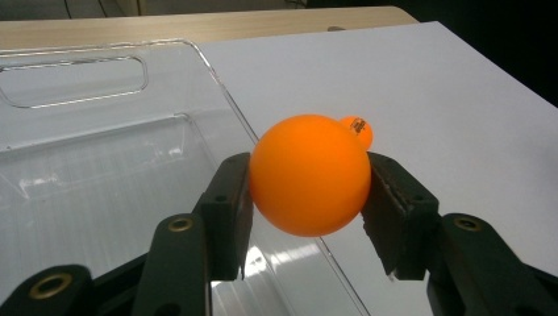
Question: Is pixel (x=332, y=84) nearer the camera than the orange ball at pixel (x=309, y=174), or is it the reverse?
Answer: the orange ball at pixel (x=309, y=174)

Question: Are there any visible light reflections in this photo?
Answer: Yes, bright reflections are visible on the clear plastic.

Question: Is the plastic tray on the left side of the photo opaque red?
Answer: No, it is clear and transparent.

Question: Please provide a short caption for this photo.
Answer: A dark two-fingered gripper holds an orange ball above a pale work surface.

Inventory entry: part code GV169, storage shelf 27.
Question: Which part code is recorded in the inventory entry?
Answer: The recorded part code is GV169.

